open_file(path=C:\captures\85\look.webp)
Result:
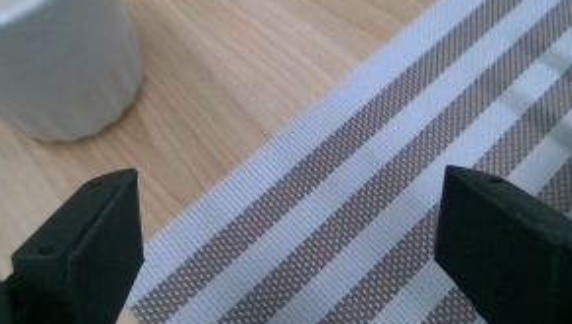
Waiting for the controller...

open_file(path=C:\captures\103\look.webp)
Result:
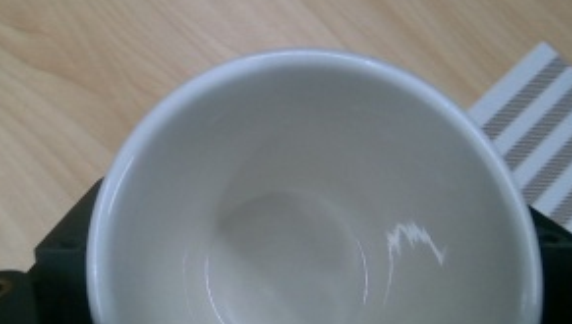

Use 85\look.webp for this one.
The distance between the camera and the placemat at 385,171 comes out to 16.5 centimetres.
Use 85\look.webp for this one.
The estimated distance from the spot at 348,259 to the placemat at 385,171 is 3.7 centimetres.
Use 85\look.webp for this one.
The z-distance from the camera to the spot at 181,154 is 16.4 centimetres.
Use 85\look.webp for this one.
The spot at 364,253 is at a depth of 15.2 centimetres.
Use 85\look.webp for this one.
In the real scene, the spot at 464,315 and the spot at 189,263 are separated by 9.4 centimetres, point to point.
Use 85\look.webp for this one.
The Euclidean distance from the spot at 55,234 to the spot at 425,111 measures 14.7 centimetres.
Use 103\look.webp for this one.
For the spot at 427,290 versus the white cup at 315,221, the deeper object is the white cup at 315,221.
